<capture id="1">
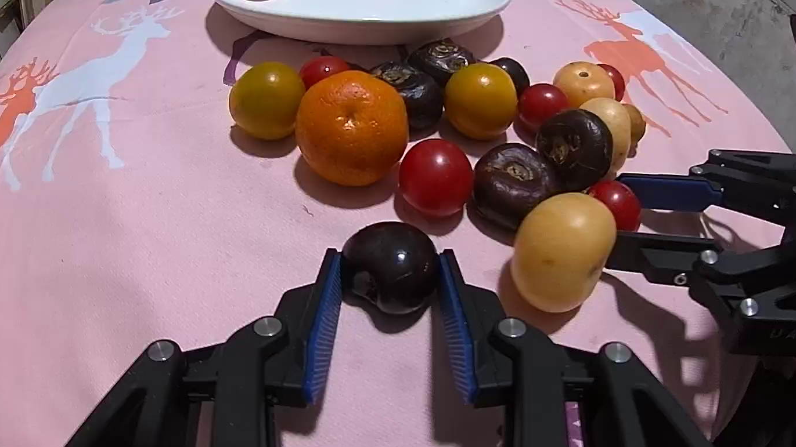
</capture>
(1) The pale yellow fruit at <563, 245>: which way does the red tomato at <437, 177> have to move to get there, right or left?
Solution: right
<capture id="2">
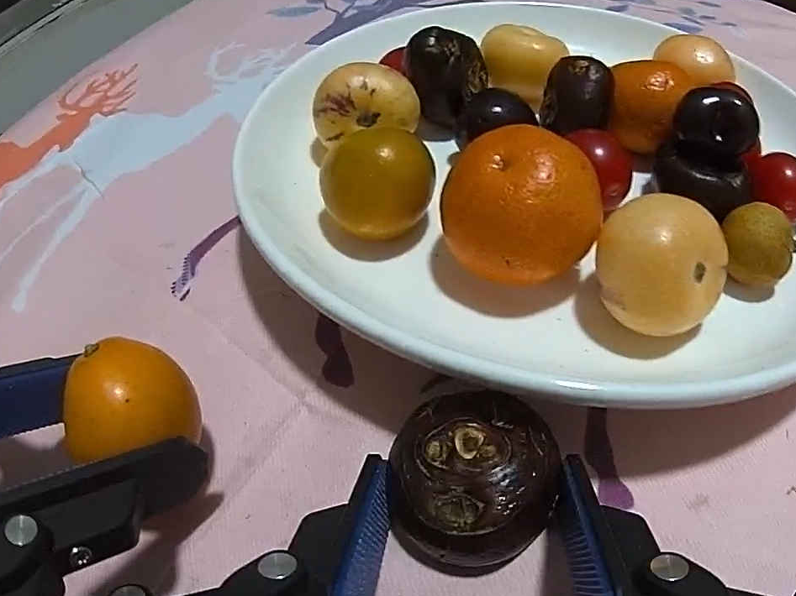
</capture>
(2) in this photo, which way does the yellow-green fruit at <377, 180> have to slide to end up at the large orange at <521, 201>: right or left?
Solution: right
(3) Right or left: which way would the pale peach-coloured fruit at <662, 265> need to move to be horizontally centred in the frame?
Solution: left
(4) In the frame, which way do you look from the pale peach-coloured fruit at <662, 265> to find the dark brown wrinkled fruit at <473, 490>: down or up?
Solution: down
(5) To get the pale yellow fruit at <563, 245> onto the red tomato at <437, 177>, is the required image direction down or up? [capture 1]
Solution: up
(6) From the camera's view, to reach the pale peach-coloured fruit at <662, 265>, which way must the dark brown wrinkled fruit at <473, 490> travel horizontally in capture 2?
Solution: right
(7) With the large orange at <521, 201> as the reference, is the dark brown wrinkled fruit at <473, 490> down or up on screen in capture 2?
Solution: down
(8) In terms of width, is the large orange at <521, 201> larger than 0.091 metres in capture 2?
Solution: no
